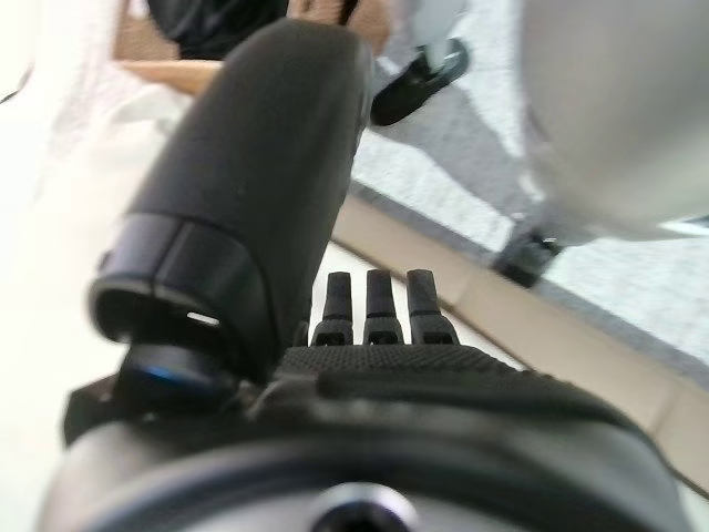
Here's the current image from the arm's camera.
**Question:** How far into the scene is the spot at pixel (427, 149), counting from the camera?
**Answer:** Estimated at 62.9 cm.

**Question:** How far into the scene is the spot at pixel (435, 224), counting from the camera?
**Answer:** Estimated at 62.8 cm.

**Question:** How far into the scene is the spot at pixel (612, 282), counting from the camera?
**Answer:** Estimated at 53.0 cm.

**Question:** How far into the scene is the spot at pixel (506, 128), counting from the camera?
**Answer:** Estimated at 57.7 cm.

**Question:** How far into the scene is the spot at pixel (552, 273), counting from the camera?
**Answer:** Estimated at 56.2 cm.

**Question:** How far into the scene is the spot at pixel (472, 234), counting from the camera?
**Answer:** Estimated at 60.4 cm.

